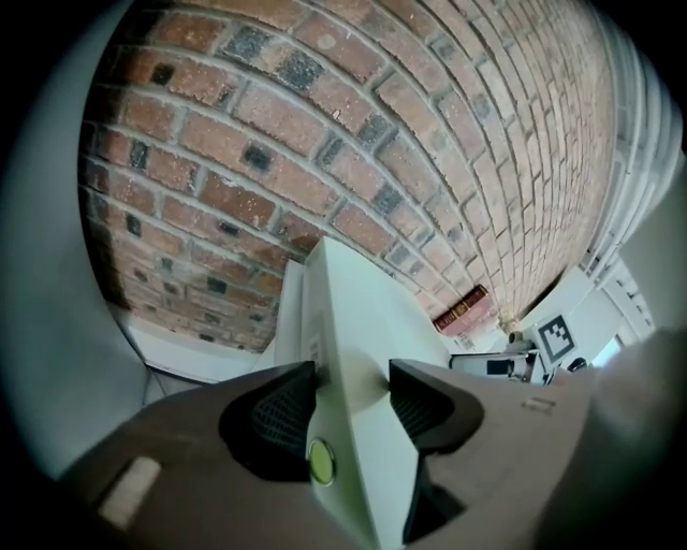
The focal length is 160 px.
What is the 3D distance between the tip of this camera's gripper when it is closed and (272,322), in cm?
31.7

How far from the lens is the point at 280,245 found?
0.240 meters

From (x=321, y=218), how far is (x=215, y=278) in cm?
22.2

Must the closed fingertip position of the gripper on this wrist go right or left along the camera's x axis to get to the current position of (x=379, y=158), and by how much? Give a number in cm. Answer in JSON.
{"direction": "right", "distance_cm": 3.4}

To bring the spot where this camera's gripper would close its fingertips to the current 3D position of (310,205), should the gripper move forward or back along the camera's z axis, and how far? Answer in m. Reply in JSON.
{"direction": "forward", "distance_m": 0.101}

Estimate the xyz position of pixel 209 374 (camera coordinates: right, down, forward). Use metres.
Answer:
(-0.403, 0.280, 0.347)

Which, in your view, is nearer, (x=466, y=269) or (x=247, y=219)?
(x=247, y=219)

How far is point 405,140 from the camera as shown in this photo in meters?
0.171

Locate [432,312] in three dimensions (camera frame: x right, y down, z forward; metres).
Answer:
(0.281, 0.111, 0.498)

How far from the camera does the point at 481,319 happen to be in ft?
1.980

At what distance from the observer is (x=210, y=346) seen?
372 mm

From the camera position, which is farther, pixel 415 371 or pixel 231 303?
pixel 231 303

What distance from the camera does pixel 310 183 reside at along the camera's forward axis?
19.1cm

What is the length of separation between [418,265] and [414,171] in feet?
0.640

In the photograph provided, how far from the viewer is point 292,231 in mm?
230

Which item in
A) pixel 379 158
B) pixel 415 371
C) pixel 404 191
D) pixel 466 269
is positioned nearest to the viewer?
pixel 415 371

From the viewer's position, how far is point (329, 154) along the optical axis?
0.171m

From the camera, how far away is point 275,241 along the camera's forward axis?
9.17 inches

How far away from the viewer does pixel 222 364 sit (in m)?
0.379

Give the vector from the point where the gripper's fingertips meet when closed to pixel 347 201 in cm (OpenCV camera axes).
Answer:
(-0.8, -16.4, 10.7)

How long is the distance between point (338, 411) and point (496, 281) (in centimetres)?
70.2

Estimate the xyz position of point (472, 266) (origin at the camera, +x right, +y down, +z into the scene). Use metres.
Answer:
(0.349, -0.033, 0.386)

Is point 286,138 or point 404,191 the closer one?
point 286,138

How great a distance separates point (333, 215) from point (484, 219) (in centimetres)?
33.0

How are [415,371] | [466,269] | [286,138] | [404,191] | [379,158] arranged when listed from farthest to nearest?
[466,269]
[404,191]
[379,158]
[286,138]
[415,371]

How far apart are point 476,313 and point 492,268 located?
0.579ft

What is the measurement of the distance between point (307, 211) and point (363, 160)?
0.102 meters
